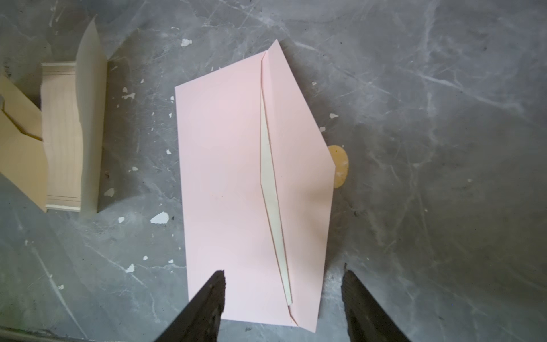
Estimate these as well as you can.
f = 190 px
depth reading for the point at <426, 331>: 129 mm
dist the point at <300, 216> to the point at <351, 22>: 152 mm
the point at <351, 22> camera range: 154 mm
the point at <137, 319> depth estimate: 210 mm
